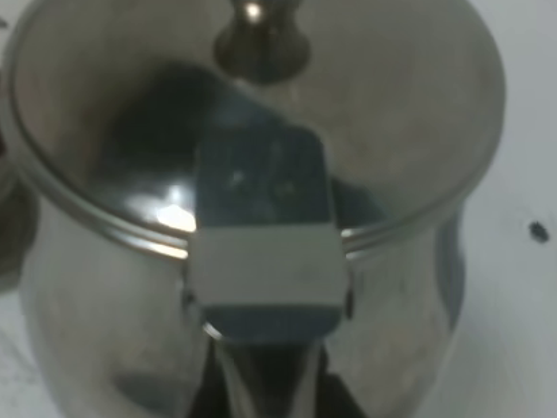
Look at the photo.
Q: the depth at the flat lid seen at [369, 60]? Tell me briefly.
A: 14 centimetres.
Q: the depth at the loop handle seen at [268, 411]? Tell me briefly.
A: 9 centimetres.
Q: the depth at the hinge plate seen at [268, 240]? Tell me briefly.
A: 9 centimetres.
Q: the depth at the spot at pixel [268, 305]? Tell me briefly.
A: 9 centimetres.
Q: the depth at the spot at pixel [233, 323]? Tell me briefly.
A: 9 centimetres.
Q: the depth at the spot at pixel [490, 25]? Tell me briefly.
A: 43 centimetres.
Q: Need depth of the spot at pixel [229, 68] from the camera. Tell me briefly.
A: 13 centimetres, roughly.
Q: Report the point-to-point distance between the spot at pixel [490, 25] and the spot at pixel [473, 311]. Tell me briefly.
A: About 18 centimetres apart.
